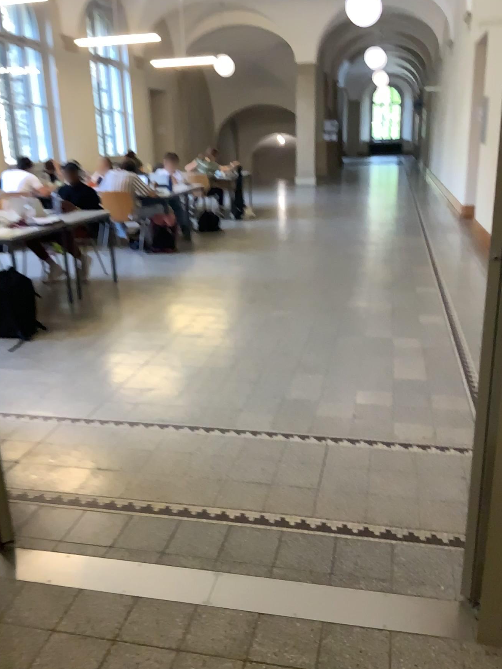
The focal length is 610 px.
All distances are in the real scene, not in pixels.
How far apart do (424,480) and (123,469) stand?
4.39 ft

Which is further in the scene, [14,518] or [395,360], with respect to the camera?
[395,360]

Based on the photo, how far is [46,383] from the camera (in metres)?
3.79

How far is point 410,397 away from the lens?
346cm

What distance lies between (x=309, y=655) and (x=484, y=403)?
883 millimetres

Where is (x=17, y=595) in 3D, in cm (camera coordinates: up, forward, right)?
(-87, 206, -78)

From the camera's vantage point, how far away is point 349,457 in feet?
9.37

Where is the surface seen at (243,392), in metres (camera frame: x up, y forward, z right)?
(-0.34, 3.61, -0.04)

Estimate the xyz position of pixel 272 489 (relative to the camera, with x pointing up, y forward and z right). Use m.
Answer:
(-0.66, 2.62, 0.09)

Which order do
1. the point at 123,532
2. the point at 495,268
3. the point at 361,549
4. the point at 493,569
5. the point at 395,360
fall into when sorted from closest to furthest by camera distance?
the point at 495,268 < the point at 493,569 < the point at 361,549 < the point at 123,532 < the point at 395,360

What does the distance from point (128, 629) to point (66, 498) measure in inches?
33.0

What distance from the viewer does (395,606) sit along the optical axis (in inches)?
75.7

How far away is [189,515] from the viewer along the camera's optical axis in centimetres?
245

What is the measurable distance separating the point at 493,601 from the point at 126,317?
3725mm

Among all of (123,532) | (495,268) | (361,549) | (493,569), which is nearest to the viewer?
(495,268)

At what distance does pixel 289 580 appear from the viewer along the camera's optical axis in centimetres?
205

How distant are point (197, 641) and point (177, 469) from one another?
1.03 meters

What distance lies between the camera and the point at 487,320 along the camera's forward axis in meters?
1.61

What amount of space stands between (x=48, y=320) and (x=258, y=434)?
8.23 feet

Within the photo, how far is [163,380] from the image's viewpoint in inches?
150

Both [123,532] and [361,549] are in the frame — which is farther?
[123,532]

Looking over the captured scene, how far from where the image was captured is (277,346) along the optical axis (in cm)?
429

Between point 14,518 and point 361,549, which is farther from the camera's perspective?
point 14,518
